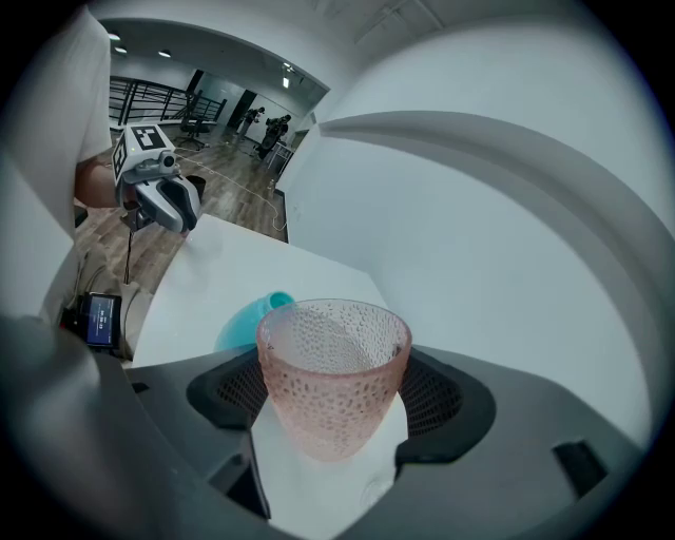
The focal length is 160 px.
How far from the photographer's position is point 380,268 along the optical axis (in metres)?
0.691

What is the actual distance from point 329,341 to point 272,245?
0.349 metres

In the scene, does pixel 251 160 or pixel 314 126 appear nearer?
pixel 314 126

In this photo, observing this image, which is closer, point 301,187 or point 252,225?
point 252,225

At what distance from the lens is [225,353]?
6.3 cm

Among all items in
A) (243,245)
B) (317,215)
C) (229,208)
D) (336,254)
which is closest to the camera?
(243,245)

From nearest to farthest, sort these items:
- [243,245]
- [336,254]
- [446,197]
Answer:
[243,245] < [446,197] < [336,254]

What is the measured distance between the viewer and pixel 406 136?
76.6 centimetres

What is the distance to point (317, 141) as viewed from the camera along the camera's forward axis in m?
2.341

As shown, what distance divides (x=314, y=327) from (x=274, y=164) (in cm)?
468.5

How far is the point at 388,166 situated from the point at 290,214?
1.549m

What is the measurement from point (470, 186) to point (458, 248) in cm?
25.2

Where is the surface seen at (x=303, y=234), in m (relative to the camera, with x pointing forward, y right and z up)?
(1.499, -0.320, 0.330)

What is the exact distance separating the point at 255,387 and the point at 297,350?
37mm

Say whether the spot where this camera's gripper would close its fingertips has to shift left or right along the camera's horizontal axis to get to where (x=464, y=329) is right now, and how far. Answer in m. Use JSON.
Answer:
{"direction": "right", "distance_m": 0.379}

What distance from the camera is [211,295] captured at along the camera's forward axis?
0.214 metres

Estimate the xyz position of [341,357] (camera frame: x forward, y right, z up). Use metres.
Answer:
(0.105, 0.003, -0.063)

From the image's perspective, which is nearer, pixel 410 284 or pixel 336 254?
pixel 410 284

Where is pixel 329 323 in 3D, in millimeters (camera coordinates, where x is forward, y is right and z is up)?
(105, -5, -37)

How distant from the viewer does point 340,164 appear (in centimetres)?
133.7

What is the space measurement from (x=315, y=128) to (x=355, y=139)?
1.687m

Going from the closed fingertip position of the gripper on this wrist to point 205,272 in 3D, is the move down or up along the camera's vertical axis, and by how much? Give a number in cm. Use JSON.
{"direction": "up", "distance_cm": 4.7}

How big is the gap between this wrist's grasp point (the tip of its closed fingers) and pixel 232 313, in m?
0.191

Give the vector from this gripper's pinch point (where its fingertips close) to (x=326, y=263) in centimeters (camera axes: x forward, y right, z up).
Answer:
(39.5, -2.5, 7.1)

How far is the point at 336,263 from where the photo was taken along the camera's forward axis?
543 millimetres

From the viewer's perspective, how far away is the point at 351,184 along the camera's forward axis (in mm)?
1080

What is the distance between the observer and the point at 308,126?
10.557ft
